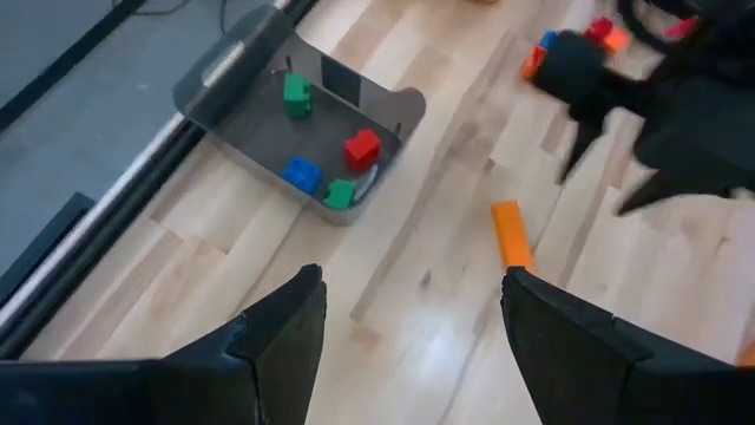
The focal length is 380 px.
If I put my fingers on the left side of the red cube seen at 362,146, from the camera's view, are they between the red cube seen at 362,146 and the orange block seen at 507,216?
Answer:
No
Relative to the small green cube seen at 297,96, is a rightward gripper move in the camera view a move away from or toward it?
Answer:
Away from
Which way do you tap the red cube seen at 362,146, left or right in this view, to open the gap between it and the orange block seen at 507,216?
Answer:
Left
